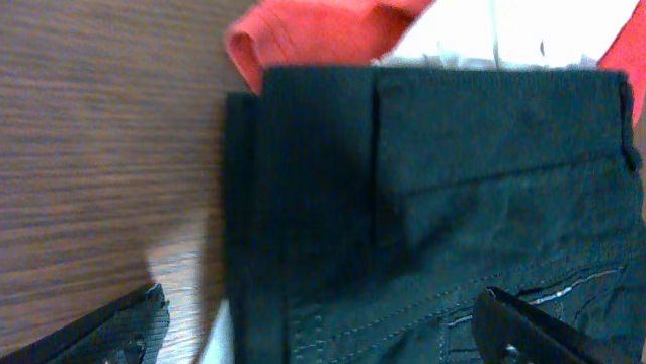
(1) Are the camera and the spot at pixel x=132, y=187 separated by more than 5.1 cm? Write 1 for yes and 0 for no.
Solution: 1
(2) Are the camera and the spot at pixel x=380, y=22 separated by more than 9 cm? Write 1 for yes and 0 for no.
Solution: 1
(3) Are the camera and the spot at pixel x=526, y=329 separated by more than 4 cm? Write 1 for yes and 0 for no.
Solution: 1
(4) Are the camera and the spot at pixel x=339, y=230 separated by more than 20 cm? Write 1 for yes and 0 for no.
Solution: 0
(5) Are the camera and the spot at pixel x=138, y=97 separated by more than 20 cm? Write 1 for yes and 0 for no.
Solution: 0
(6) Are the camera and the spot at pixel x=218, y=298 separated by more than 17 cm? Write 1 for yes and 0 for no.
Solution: 0
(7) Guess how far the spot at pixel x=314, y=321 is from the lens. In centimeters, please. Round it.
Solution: 12
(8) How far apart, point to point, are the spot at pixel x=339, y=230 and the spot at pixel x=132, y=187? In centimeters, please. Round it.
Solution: 7
